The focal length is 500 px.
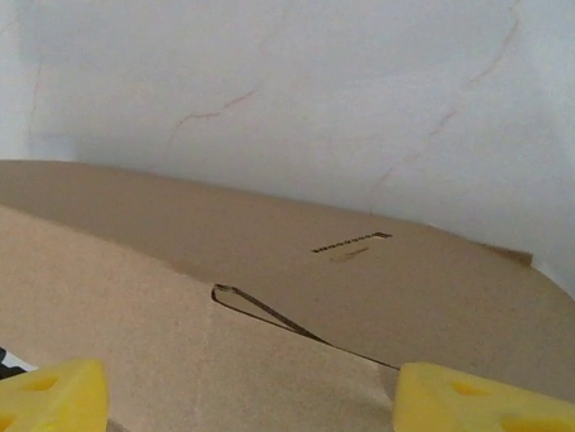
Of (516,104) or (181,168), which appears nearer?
(516,104)

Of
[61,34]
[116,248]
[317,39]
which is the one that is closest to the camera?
[116,248]

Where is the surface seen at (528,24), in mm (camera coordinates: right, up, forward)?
(104, 83, 220)

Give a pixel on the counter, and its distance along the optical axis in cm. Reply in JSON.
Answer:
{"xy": [287, 43], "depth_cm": 29.2}

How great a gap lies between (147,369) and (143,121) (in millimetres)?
276

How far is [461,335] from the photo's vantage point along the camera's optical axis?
0.418 feet

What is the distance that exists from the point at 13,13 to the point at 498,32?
47.1 cm

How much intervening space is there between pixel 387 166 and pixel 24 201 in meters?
0.17

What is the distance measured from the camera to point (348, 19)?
10.57 inches

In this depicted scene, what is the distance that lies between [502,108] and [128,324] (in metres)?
0.18

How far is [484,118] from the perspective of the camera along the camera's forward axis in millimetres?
233

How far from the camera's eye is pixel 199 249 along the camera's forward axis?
0.15 metres

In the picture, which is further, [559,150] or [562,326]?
[559,150]

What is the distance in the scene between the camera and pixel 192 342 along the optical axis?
4.92 inches

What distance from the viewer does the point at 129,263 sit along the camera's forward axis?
13.8 cm

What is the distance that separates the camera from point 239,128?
1.043ft

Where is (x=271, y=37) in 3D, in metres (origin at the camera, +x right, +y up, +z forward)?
(-0.010, 0.108, 0.299)

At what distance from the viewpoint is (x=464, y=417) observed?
7.3 centimetres
